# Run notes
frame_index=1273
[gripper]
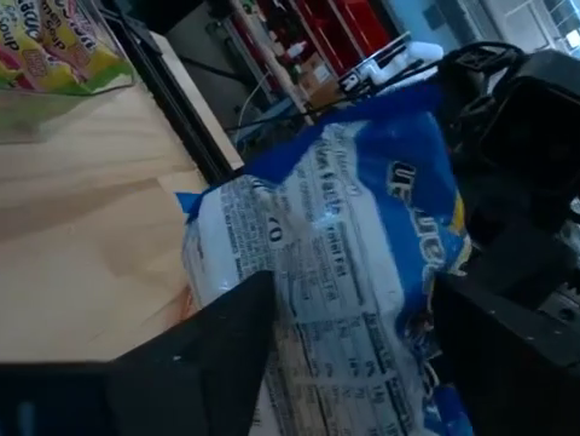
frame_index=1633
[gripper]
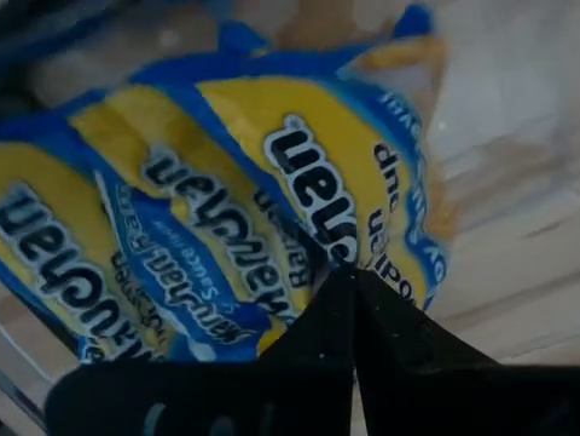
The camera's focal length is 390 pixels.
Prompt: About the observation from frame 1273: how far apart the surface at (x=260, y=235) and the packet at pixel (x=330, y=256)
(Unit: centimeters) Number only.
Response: 2.1

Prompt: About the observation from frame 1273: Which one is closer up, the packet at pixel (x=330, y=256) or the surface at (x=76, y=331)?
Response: packet at pixel (x=330, y=256)

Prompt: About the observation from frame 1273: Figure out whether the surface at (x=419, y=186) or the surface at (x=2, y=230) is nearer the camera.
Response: surface at (x=419, y=186)

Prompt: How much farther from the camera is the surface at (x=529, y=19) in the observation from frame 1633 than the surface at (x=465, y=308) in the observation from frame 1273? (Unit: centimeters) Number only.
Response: 9.0

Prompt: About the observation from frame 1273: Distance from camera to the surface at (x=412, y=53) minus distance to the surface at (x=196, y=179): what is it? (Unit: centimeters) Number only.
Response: 190.6

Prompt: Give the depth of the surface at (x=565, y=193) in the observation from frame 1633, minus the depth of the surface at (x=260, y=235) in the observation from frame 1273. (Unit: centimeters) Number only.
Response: 9.7

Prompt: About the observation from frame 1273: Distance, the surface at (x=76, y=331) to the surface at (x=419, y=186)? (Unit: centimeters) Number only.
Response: 31.9

